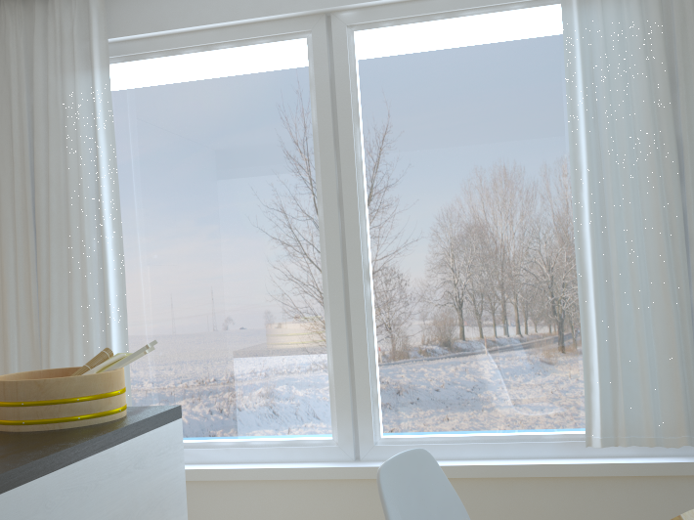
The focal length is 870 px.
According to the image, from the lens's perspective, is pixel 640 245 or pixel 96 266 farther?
pixel 96 266

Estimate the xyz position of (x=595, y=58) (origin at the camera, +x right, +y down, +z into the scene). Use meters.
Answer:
(0.96, -0.78, 3.39)

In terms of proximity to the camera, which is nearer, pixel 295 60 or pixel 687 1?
pixel 687 1

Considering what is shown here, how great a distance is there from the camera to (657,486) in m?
3.37

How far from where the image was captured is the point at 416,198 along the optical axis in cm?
366

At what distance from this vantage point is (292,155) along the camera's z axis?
3768 millimetres

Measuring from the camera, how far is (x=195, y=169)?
3.86 metres

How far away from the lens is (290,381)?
375 centimetres

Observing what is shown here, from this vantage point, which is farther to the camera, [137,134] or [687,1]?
[137,134]

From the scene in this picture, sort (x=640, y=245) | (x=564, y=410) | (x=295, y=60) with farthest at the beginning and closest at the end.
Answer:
(x=295, y=60) → (x=564, y=410) → (x=640, y=245)

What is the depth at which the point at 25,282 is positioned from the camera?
3.83 meters

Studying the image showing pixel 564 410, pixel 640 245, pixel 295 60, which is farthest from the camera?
pixel 295 60

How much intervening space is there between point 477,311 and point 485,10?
1.25 m

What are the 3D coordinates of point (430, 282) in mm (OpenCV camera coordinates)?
(349, 96, 3640)

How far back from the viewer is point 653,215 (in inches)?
130

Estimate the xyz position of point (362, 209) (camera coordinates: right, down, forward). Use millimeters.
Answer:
(63, -215, 3686)

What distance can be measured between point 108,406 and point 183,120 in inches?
71.0

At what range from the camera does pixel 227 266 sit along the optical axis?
3.82m

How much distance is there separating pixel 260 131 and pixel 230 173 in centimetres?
23

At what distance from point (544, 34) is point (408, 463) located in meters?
2.21

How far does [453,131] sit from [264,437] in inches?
60.8

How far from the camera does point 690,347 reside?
323 centimetres

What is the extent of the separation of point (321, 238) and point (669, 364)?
1.46 metres
